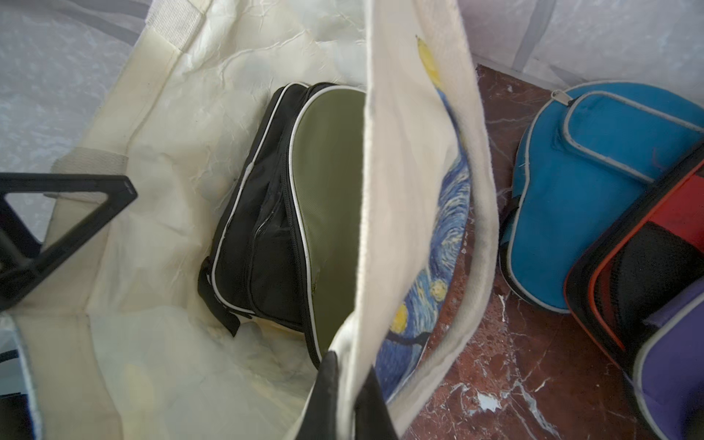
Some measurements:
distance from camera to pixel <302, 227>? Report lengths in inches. 9.0
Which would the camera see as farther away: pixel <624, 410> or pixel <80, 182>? pixel <624, 410>
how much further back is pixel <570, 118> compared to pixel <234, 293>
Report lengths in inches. 2.1
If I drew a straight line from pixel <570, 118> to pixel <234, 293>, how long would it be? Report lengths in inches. 15.8
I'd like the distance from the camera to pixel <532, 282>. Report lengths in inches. 10.0
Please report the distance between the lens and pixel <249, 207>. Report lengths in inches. 9.8
